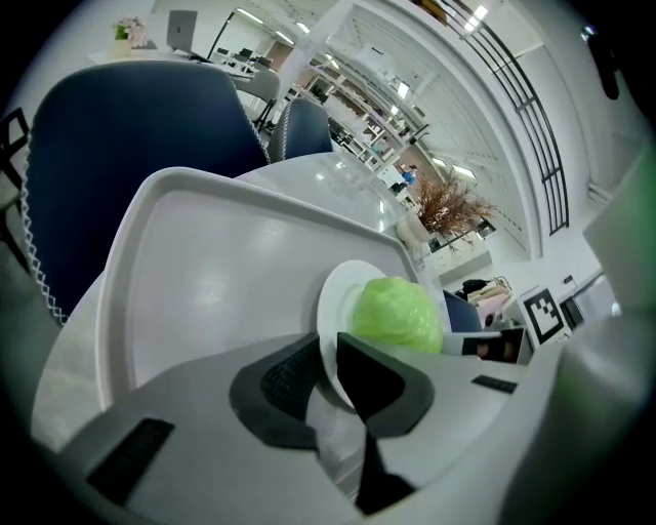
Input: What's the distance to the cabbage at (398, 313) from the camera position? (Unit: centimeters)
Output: 11.6 cm
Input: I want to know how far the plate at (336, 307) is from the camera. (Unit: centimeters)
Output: 12.6 cm
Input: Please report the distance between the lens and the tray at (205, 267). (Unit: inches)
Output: 3.5 in
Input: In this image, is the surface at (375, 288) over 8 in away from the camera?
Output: no
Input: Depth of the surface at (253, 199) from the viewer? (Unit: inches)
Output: 5.0 in
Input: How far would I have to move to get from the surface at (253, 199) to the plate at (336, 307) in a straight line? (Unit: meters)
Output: 0.120 m
